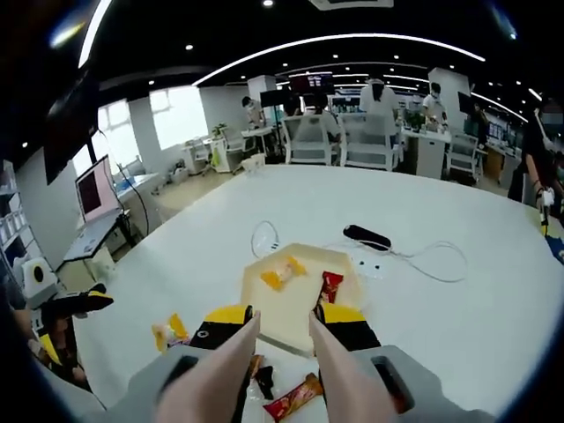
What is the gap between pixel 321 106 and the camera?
168.8 cm

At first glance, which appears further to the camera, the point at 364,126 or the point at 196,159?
the point at 196,159

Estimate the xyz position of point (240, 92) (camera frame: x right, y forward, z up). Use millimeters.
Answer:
(-1593, 5392, 4437)

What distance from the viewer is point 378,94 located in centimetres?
148.9

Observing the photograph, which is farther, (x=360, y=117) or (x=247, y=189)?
(x=360, y=117)

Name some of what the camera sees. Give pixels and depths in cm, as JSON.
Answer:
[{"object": "red wrapped snack", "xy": [330, 284], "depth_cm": 29.6}, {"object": "shallow pale-tan tray", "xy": [265, 300], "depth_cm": 29.8}]

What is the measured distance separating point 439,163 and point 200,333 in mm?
2769

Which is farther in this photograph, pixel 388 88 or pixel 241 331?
pixel 388 88

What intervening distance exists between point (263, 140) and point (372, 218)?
3450mm

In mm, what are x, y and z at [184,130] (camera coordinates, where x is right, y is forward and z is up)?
(-2807, 4247, 2435)

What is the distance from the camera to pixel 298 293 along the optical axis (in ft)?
1.00

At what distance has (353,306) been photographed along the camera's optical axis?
25.5cm

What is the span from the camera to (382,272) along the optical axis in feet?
1.02

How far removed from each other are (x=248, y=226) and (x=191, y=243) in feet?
0.57

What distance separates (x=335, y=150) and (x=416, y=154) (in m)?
1.29

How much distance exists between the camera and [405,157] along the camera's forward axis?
7.495 feet

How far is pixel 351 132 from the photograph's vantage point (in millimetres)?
1480

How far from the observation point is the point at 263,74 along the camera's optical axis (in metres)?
4.75
